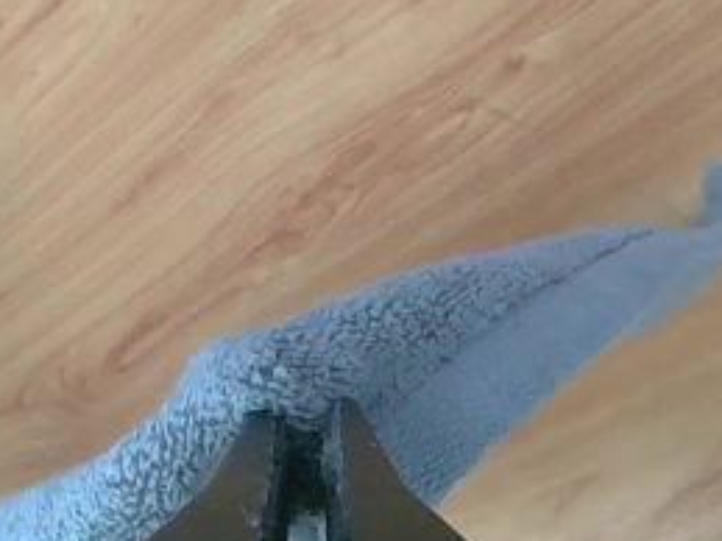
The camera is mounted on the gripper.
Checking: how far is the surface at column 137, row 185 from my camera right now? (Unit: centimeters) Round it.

62 cm

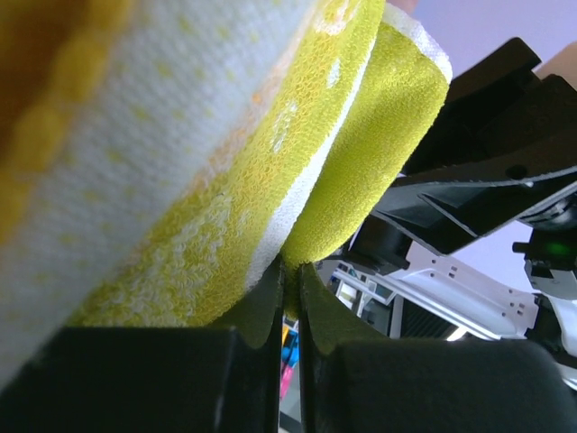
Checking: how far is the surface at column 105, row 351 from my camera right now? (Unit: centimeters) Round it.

3 cm

